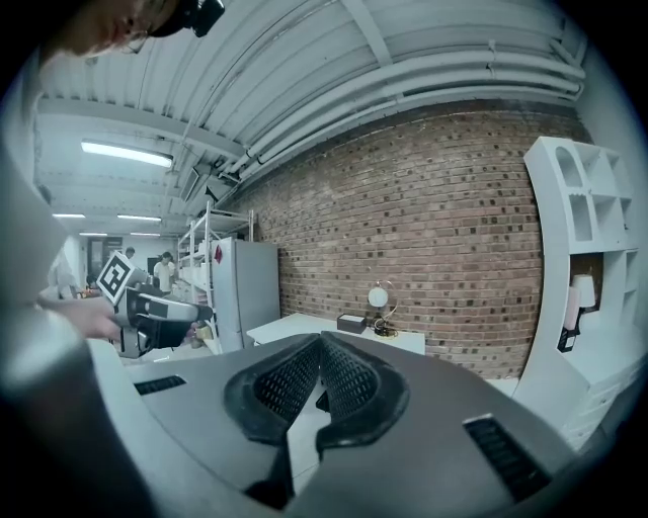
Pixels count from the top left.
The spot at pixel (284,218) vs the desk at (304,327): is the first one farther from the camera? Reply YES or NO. YES.
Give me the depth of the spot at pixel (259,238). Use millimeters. 1951 mm.
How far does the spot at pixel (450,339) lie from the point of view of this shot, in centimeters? 80 cm.
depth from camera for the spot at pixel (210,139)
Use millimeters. 1314 mm.
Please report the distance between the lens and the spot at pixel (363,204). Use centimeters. 118 cm.
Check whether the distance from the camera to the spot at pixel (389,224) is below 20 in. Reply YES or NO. NO.
